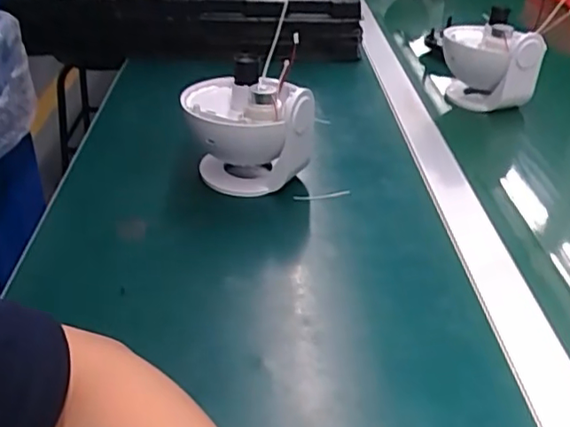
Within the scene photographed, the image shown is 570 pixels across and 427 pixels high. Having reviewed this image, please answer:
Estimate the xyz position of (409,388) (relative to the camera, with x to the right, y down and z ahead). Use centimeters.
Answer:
(7.6, 10.7, 36.8)

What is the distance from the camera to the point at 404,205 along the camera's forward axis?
552 millimetres

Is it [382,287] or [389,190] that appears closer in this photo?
[382,287]

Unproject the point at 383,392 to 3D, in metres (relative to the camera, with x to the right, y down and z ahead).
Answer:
(0.060, 0.108, 0.365)

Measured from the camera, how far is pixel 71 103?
5.989ft

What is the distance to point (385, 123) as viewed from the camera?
2.194ft

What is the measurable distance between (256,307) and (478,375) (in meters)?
0.156

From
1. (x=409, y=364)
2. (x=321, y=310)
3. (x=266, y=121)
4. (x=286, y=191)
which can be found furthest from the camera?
(x=286, y=191)

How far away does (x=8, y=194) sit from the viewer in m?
0.605

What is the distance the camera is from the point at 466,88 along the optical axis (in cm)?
75.0

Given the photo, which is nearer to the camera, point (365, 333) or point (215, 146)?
point (365, 333)

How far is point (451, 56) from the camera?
27.99 inches

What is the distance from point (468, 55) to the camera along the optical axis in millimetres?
694

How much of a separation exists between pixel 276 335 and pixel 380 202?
0.645 feet

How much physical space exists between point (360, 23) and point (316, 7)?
6.9cm

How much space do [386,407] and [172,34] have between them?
61.7cm

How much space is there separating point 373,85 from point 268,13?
0.612 feet

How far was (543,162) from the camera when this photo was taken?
115.0cm

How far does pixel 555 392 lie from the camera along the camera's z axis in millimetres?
767

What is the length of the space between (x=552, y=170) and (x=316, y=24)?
59.6 cm

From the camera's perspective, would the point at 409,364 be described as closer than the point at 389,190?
Yes

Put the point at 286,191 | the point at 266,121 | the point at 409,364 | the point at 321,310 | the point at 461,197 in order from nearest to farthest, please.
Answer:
the point at 409,364
the point at 321,310
the point at 266,121
the point at 286,191
the point at 461,197

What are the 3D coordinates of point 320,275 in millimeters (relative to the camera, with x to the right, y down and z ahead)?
(28, 49, 466)
